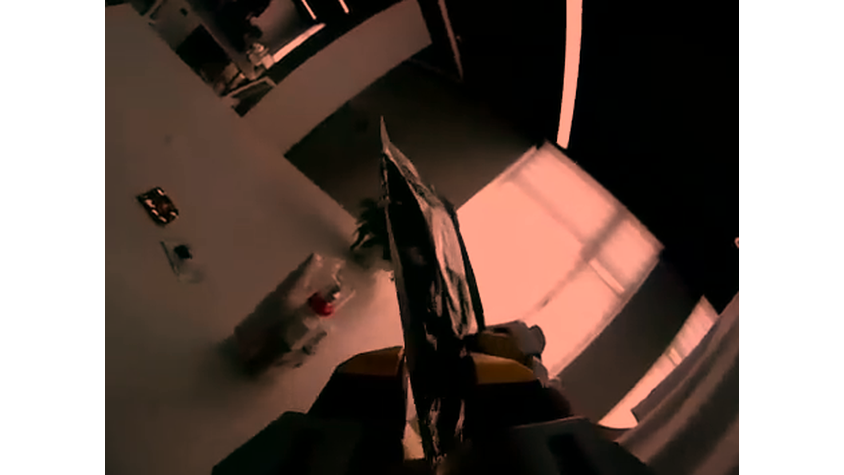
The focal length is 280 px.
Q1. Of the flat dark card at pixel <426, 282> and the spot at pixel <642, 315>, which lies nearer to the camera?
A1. The flat dark card at pixel <426, 282>.

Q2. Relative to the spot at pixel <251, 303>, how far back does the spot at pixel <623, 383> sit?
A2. 1.40 m.

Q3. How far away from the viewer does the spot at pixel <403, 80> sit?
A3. 3.53 m.

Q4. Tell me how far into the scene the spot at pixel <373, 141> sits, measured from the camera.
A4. 3.23 m.

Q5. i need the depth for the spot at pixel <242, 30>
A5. 2.04 m.

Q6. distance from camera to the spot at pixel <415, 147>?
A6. 3.12 m.

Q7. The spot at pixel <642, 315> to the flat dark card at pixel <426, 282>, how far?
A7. 2.79 m.

